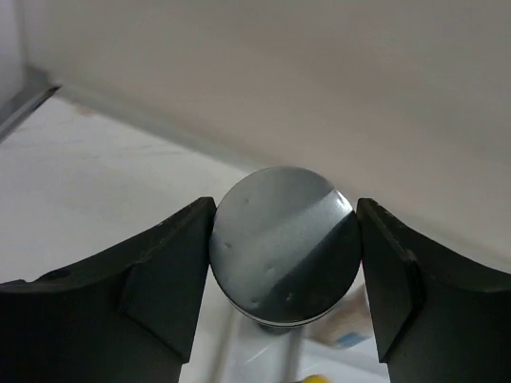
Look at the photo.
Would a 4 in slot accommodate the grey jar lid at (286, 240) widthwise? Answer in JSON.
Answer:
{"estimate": true}
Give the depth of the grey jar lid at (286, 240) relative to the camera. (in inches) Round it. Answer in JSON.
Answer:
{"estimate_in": 5}
